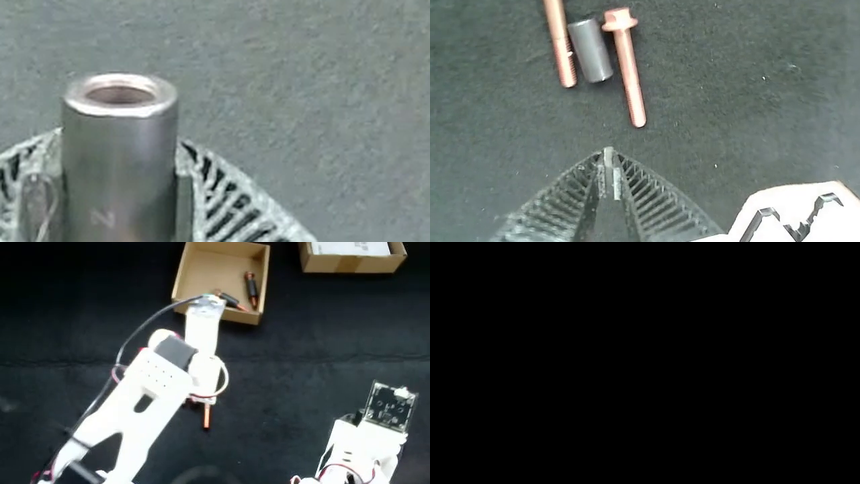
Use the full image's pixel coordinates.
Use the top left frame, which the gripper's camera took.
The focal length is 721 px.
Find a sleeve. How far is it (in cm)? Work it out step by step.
Pixel: (120, 207)
Edge pixels: (57, 190), (178, 198)
Apparent size = √((178 - 57)² + (198 - 190)²) = 121 px
Actual size ≈ 2.0 cm
Distance = focal length × actual size / apparent size = 721 × 2.0 / 121 = 11.9 cm
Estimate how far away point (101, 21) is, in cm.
26.6
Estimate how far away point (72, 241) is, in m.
0.123
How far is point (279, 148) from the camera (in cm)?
25.8
